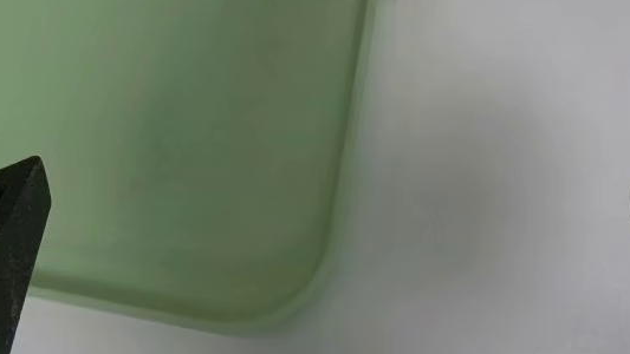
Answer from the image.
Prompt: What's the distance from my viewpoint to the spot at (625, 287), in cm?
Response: 22.4 cm

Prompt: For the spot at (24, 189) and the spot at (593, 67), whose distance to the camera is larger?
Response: the spot at (593, 67)

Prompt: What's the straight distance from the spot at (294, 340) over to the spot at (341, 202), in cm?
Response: 4.6 cm

